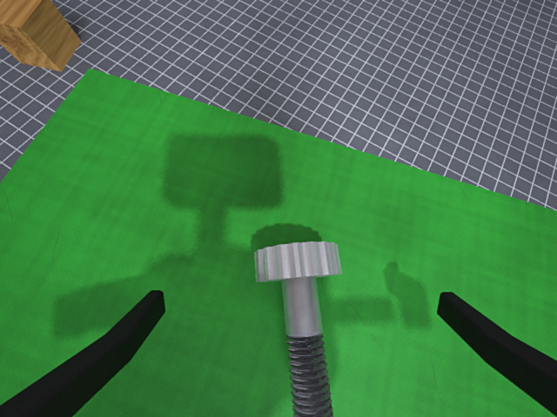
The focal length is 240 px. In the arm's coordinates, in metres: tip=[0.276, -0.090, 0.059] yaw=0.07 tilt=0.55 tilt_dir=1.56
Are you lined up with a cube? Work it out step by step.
Cube: pixel (36, 33)
Where the gripper would land: (301, 302)
Error right in the image ≈ -0.153 m
Error up in the image ≈ 0.149 m
Image right, in the arm's axes = (cos(yaw), sin(yaw)) = (cos(0.07), sin(0.07)) = (0.998, 0.070)
Image up, in the arm's axes = (-sin(yaw), cos(yaw)) = (-0.070, 0.998)
Move = error right × image right + error up × image up = -0.153 × (0.998, 0.070) + 0.149 × (-0.070, 0.998) = (-0.163, 0.138) m
New position = tip + move = (0.276, -0.090) + (-0.163, 0.138) = (0.113, 0.048) m
Length of the move = √((-0.163)² + 0.138²) = 0.214 m
Lined up (within 0.02 m)? 0.214 ≥ 0.02, so no
